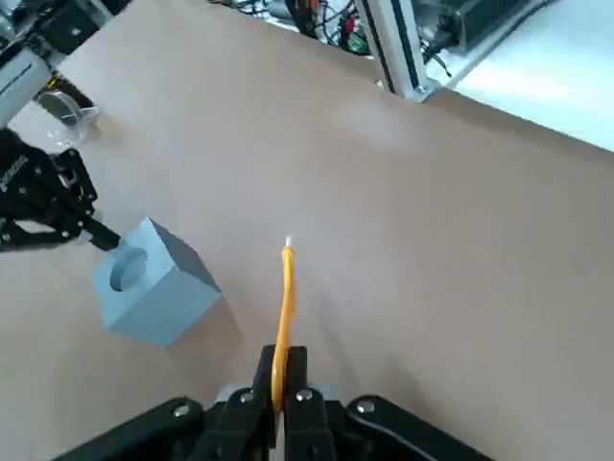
(1) Check if pixel <115, 260> is closer to camera than pixel <138, 126>.
a. Yes b. No
Solution: a
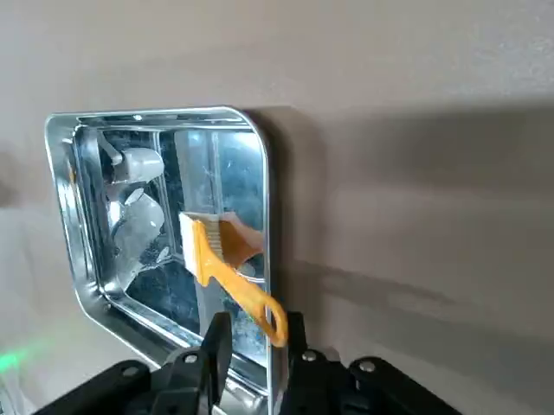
(2) Check if pixel <508, 298> is closer to camera than the brush at <204, 256>.
a. Yes b. No
Solution: a
